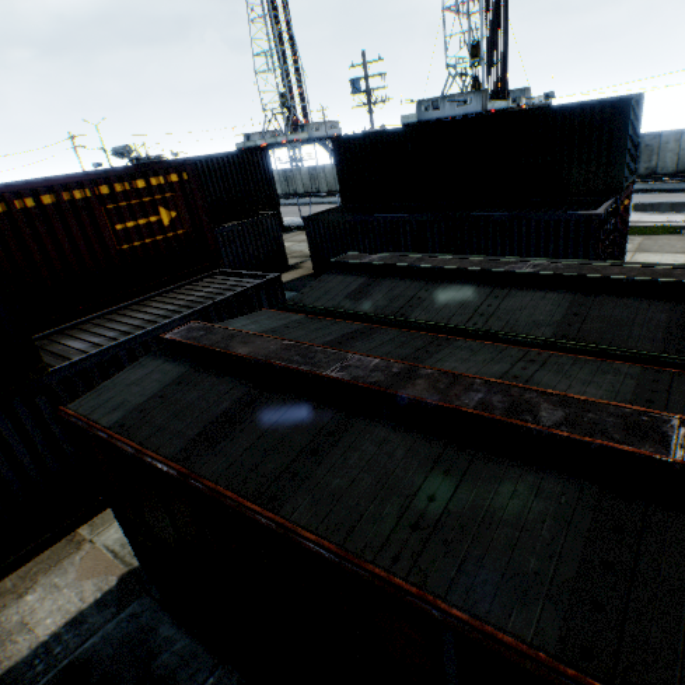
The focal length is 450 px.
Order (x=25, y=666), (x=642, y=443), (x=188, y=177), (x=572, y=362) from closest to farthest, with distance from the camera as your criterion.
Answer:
(x=642, y=443), (x=572, y=362), (x=25, y=666), (x=188, y=177)

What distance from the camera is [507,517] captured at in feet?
9.28

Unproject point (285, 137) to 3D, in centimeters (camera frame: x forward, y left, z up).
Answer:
(6269, 771, 2804)

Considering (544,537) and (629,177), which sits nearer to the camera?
(544,537)

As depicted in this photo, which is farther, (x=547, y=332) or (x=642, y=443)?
(x=547, y=332)

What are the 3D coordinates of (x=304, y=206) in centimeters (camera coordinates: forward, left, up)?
(4817, 389, 1438)

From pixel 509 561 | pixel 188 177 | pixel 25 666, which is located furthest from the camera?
pixel 188 177

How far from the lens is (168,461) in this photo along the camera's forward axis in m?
4.26

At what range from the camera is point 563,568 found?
2470 millimetres

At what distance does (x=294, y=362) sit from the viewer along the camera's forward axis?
489cm

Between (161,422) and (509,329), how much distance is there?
4.13 metres

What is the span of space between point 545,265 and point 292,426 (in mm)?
4557

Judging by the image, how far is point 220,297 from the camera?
1065 centimetres

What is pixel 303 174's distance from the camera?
52.1m

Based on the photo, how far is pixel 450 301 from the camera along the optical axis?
21.2 ft

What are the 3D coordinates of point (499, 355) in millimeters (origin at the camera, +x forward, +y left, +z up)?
(4864, -1754, -142)

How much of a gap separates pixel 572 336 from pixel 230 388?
394 cm

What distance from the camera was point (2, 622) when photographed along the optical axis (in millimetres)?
7324

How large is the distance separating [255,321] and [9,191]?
6406 millimetres

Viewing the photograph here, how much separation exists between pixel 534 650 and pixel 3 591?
9017 millimetres

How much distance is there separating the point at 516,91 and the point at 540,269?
51836 millimetres

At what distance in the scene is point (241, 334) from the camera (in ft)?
19.4

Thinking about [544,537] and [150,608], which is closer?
[544,537]
